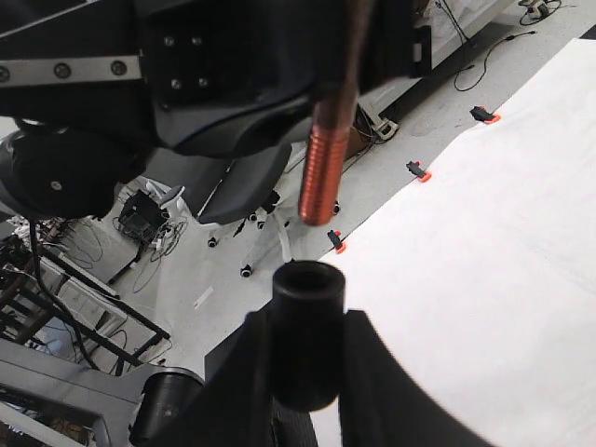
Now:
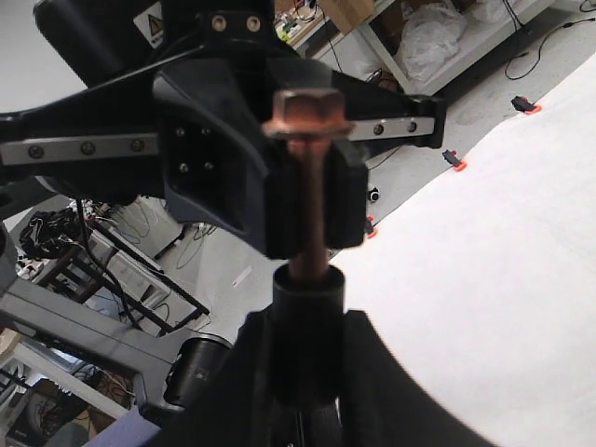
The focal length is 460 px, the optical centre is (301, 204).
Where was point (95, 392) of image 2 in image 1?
[49, 430]
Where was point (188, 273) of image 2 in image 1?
[145, 297]
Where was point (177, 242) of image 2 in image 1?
[133, 265]
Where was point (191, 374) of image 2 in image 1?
[158, 412]
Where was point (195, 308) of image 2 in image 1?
[154, 333]
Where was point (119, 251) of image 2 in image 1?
[70, 278]
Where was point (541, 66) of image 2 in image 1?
[487, 78]
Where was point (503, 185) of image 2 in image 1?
[470, 195]
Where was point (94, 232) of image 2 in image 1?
[42, 259]
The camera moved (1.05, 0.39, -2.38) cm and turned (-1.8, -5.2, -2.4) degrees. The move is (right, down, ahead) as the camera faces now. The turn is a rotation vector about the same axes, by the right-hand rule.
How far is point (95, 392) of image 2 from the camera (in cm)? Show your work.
In image 1: (49, 430)
Lens distortion: small
Without the rotation = (49, 430) rotated by (1.8, 5.2, 2.4) degrees = (96, 394)
Parallax in y = 394 - 392 = 2 px, too small to triangulate
Estimated depth ≈ 230.9 cm
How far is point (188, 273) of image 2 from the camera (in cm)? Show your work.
In image 1: (145, 297)
Lens distortion: small
Without the rotation = (145, 297) rotated by (1.8, 5.2, 2.4) degrees = (188, 274)
Parallax in y = 274 - 273 = 1 px, too small to triangulate
Estimated depth ≈ 349.3 cm
